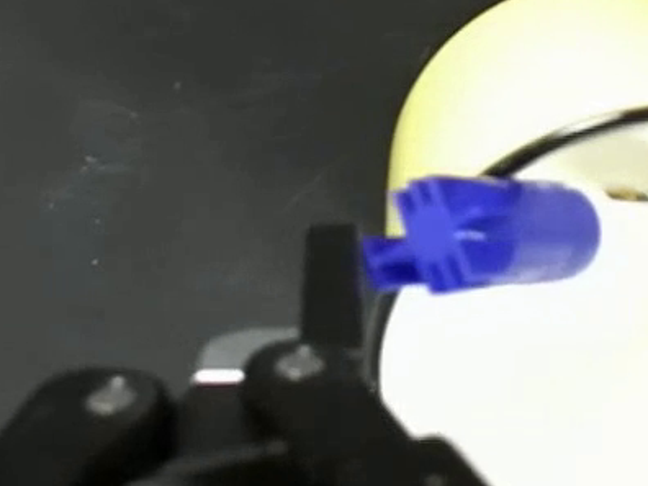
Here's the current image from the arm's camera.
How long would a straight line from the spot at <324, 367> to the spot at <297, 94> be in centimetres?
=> 14.4
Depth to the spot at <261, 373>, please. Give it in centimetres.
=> 12.3
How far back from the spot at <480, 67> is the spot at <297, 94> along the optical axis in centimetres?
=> 3.9
